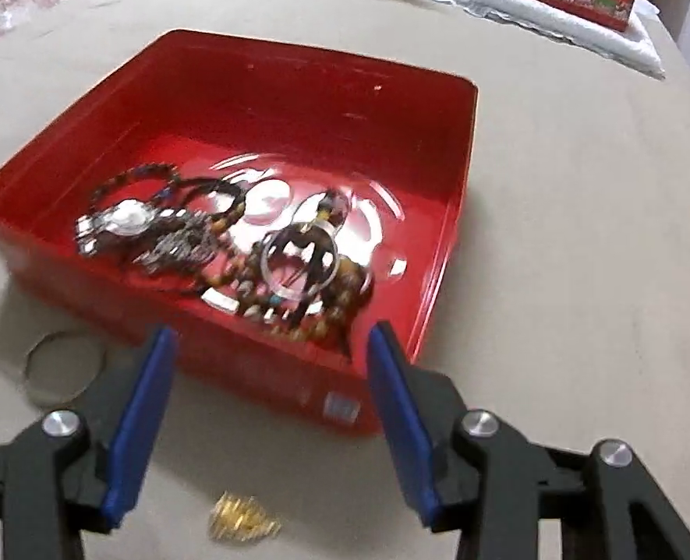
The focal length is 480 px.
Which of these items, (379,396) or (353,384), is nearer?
(379,396)

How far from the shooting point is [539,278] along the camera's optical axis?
29.0 centimetres

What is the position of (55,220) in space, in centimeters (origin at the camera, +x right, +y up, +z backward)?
(-19.4, 3.6, -27.9)

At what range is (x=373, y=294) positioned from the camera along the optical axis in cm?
27.3

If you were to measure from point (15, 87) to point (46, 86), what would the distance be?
46 mm

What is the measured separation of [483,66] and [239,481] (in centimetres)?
45.2

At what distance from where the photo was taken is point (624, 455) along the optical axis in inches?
2.98

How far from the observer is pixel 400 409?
3.73 inches

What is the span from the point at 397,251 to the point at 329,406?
0.405 feet

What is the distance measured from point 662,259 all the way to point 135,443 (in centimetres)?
36.8

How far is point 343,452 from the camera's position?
216mm

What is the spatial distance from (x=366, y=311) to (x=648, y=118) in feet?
1.393

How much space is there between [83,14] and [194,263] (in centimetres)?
50.5

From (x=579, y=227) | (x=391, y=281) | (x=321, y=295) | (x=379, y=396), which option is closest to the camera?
(x=379, y=396)

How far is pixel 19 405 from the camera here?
20.6 centimetres

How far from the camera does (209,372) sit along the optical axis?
0.718 feet

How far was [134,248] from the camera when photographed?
274mm

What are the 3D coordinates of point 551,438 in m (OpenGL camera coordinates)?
(0.110, -0.085, -0.225)

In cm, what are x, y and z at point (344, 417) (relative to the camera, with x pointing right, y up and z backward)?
(0.1, -6.0, -20.4)

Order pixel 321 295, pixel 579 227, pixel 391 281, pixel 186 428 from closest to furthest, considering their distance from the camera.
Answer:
pixel 186 428, pixel 321 295, pixel 391 281, pixel 579 227

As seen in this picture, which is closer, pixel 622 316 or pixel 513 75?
pixel 622 316

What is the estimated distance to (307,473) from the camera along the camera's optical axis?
0.209 m

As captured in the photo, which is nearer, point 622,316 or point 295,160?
point 622,316
